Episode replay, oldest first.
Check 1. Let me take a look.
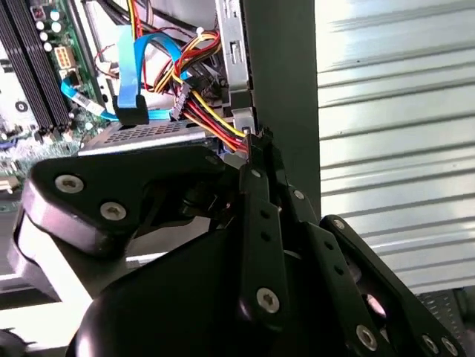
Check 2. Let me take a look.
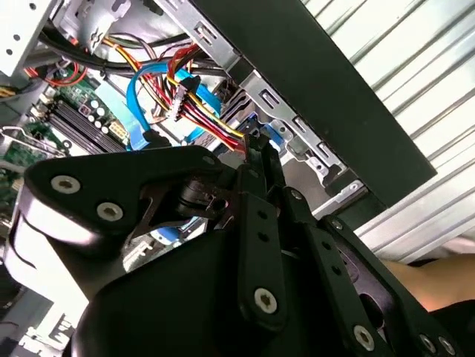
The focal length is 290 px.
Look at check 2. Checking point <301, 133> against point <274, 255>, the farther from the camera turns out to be point <301, 133>.
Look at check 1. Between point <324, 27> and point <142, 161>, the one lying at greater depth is point <324, 27>.
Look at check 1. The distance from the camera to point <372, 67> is 32.8 cm.
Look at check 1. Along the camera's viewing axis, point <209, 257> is 7.9 cm out.
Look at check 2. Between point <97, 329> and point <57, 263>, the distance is 2.3 cm.
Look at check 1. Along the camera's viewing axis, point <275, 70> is 15.7 cm out.
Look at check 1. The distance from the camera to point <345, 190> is 39.6 cm.
